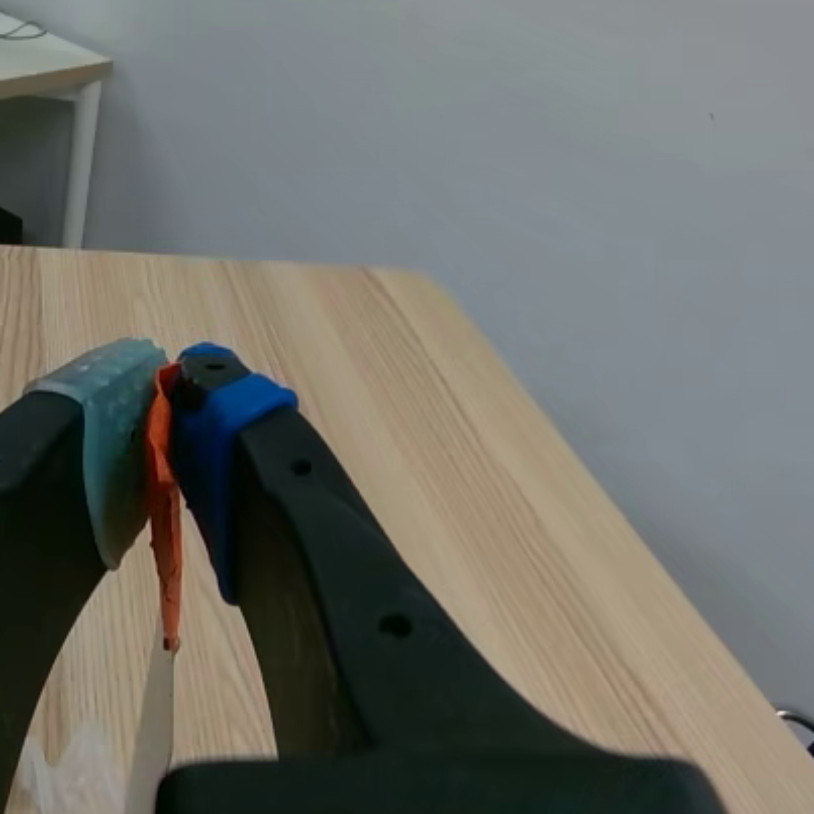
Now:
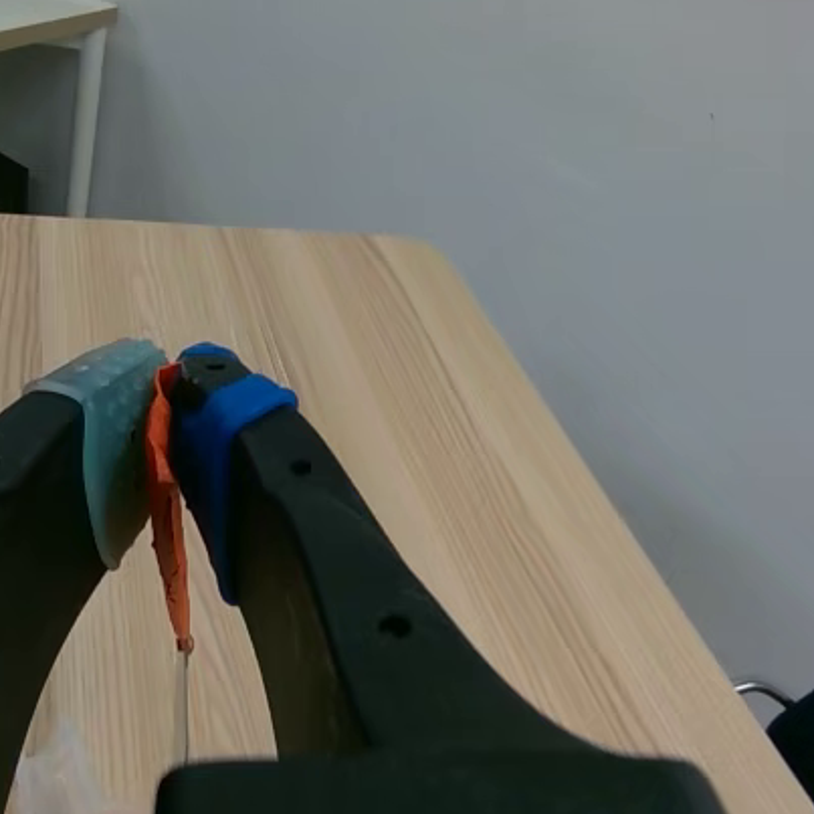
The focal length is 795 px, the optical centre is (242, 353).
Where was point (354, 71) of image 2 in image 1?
[345, 116]
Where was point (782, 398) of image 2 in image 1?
[782, 426]
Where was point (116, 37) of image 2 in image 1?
[110, 89]
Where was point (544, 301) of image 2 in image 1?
[539, 337]
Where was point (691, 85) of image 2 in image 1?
[675, 120]
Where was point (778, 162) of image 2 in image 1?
[763, 191]
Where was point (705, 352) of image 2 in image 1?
[703, 382]
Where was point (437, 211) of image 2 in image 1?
[430, 250]
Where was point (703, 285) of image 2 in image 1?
[697, 315]
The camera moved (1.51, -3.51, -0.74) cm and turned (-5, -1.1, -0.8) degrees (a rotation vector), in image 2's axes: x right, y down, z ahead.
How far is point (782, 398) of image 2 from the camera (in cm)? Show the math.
In image 1: (782, 426)
Lens distortion: too large to triangulate
Depth by eye ≈ 86.1 cm
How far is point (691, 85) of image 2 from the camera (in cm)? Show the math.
In image 1: (675, 120)
Lens distortion: small
Corrected for the turn = (675, 120) rotated by (5, 1.1, 0.8) degrees = (712, 46)
Shift in y = 46 − 85 = -39 px
Pixels from centre = 46 − 353 = -307 px
Depth = (focal length × move down − pixels from centre × move ahead) ÷ shift = (795 × (-3.51) − (-307) × (-0.74)) ÷ (-39) = (-2790.45 − 227.18) ÷ (-39) = -3017.63 ÷ (-39) = 77.4 cm
